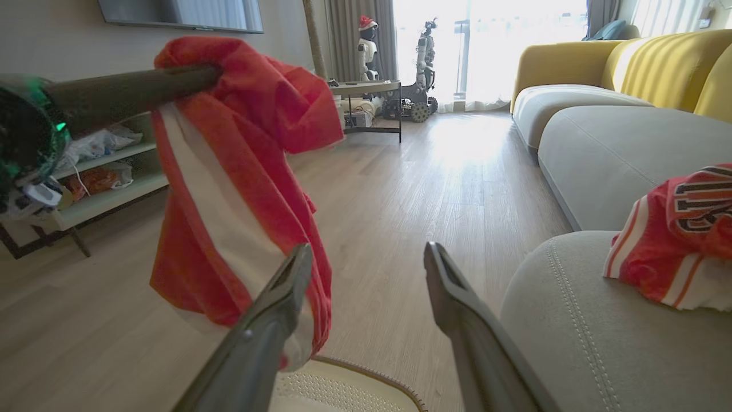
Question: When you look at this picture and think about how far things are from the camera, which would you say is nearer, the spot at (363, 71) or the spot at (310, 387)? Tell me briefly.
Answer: Looks like the spot at (310, 387).

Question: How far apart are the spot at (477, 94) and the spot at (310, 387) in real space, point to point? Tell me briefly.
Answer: They're about 3.78 m apart.

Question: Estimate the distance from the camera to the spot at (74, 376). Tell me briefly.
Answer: It's 0.63 m away.

